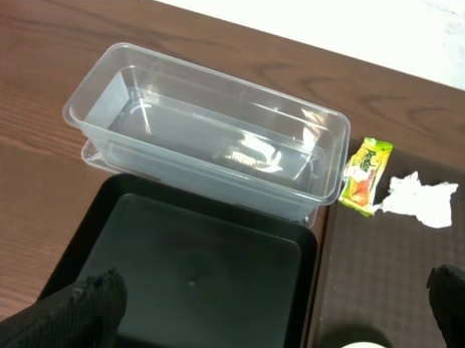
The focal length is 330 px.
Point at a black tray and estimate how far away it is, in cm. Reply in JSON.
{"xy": [214, 262], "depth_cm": 40.1}
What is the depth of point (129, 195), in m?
0.417
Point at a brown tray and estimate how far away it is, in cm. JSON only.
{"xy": [384, 252], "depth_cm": 45.3}
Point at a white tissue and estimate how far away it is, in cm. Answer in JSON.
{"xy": [415, 199], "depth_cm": 47.9}
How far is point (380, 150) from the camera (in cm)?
50.0
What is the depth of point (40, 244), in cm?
37.7
